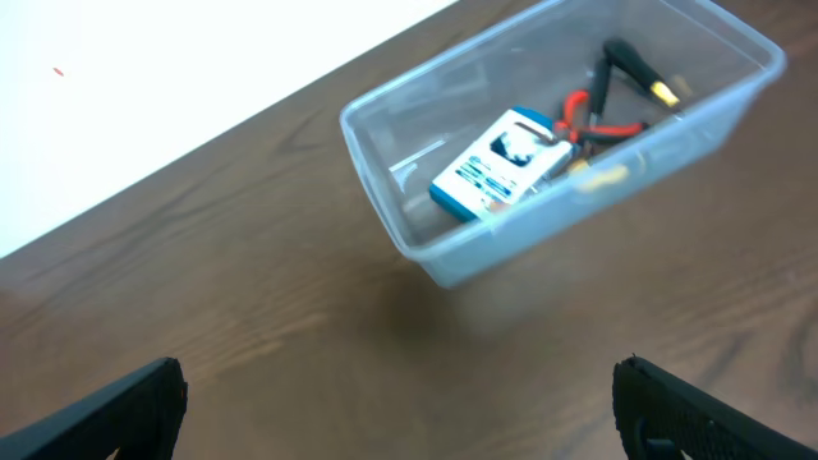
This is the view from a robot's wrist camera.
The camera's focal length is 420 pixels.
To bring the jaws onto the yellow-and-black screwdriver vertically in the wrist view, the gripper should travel 5 centimetres up.
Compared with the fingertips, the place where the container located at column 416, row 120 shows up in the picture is higher.
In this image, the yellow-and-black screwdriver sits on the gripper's right.
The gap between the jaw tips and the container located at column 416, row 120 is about 37 centimetres.
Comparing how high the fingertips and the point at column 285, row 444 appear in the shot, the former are higher.
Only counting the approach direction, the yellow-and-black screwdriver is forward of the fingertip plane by 39 centimetres.
